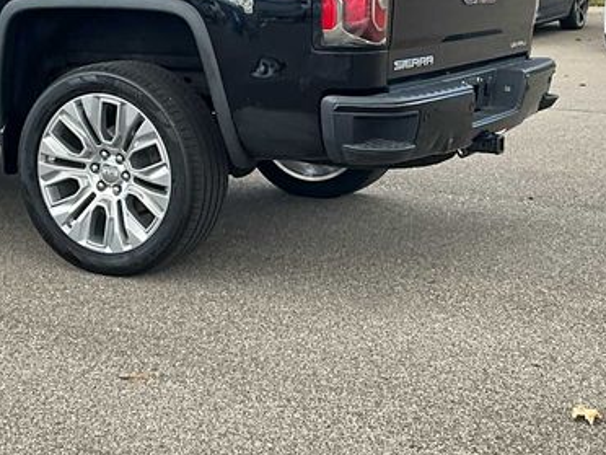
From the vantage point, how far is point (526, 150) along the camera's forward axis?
7.72 metres

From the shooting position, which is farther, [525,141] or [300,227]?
[525,141]

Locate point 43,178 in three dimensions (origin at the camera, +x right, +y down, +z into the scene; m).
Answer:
(-1.11, -0.21, 4.86)

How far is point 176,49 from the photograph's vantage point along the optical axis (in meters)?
4.92

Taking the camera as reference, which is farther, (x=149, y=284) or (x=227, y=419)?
(x=149, y=284)

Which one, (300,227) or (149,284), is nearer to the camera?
(149,284)

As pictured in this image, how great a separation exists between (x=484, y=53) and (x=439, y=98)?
2.90 ft

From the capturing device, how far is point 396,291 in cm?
472

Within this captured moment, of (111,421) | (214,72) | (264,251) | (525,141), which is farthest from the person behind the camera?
(525,141)

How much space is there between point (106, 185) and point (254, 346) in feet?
3.68

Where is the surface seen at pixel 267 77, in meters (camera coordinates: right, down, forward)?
(-0.13, -0.57, 4.33)

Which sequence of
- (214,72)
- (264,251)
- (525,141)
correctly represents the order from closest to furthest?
1. (214,72)
2. (264,251)
3. (525,141)

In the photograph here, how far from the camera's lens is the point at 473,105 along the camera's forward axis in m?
4.65

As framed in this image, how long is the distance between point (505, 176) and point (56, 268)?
301 cm

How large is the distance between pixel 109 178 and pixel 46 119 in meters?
0.37

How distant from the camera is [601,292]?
4.70 meters

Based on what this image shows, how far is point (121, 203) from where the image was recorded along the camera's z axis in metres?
4.76

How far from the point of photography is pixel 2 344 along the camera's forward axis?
4.08 meters

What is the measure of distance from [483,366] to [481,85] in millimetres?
1505

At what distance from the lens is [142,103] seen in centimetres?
460

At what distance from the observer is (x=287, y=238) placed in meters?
5.52

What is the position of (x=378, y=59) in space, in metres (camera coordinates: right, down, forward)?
(0.28, -0.62, 4.23)

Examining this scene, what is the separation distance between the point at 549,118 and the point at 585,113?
43cm
